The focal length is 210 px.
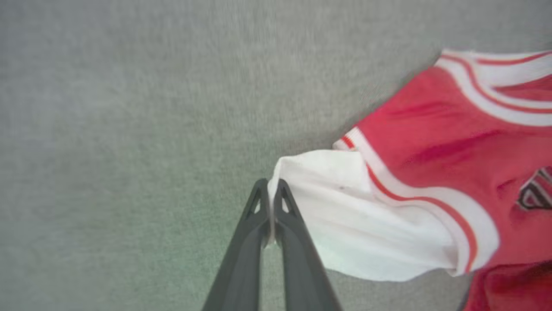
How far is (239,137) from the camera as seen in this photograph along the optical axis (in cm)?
14.3

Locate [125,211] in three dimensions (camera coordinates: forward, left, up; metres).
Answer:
(0.139, 0.100, -0.042)

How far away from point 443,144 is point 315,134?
85 mm

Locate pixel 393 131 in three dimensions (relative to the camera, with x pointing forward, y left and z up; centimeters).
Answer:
(14.0, -7.8, 1.2)

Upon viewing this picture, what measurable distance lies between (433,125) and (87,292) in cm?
26.4

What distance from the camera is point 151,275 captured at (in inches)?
5.55

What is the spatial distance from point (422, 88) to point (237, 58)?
5.06 inches

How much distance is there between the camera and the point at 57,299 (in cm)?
14.0

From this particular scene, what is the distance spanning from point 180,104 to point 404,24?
0.17 m

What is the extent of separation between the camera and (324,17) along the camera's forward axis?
0.15m

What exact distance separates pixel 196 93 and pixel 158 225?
92 millimetres

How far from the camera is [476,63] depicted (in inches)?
5.69

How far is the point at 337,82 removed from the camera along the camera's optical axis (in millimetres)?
148

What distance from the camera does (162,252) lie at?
0.462ft

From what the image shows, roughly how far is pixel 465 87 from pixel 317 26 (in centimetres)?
11.1

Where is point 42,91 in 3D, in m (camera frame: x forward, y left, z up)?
(0.140, 0.163, 0.041)

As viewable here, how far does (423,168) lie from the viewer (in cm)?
13.8

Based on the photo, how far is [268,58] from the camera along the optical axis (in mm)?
146
